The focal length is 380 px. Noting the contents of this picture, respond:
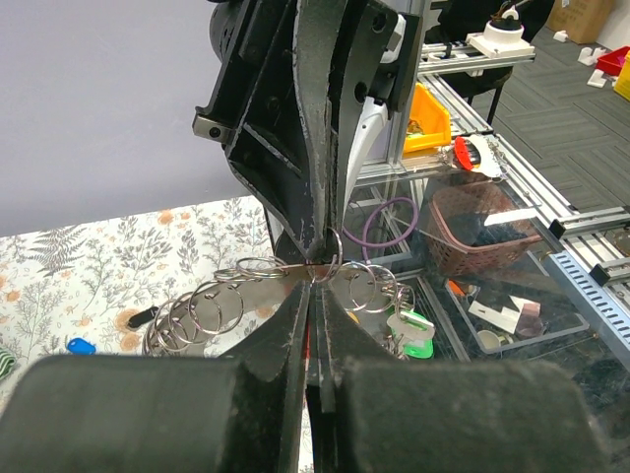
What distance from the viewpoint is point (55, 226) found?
0.775m

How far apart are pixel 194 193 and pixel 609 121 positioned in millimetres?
2914

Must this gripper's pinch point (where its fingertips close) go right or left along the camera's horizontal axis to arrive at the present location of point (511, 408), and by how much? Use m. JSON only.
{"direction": "right", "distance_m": 0.020}

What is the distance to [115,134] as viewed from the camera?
67.6cm

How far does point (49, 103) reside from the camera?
24.11 inches

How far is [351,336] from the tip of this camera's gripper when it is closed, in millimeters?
61

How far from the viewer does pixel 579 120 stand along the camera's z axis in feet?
8.392

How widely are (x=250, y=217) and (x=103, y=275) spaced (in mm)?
273

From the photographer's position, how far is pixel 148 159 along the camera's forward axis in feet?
2.377

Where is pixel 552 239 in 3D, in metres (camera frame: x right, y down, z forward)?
(0.431, -0.003, 0.696)

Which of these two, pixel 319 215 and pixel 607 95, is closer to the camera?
pixel 319 215

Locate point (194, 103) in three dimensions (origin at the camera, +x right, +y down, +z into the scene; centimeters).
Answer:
(-21.8, -24.3, 67.2)

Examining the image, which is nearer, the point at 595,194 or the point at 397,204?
the point at 397,204

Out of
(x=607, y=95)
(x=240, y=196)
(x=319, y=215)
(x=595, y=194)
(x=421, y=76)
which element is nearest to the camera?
(x=319, y=215)

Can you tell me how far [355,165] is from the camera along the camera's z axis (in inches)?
20.36

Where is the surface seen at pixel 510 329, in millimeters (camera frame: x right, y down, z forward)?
(291, 133, 573)

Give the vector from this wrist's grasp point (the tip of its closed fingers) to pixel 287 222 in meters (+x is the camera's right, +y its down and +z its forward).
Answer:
(-0.009, -0.027, 0.021)

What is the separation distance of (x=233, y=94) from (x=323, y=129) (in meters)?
0.062

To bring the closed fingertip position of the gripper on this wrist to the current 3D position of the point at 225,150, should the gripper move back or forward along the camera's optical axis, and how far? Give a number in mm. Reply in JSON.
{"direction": "forward", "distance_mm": 54}

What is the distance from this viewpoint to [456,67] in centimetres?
118.9

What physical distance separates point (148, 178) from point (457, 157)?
2.152 feet

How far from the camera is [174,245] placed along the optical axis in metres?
0.690

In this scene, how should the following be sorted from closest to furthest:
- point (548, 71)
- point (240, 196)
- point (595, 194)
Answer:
point (240, 196)
point (595, 194)
point (548, 71)

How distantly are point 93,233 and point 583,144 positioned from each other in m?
2.725

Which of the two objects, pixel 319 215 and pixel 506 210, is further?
pixel 506 210

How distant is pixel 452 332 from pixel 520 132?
2.350 meters

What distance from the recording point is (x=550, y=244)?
68.8cm
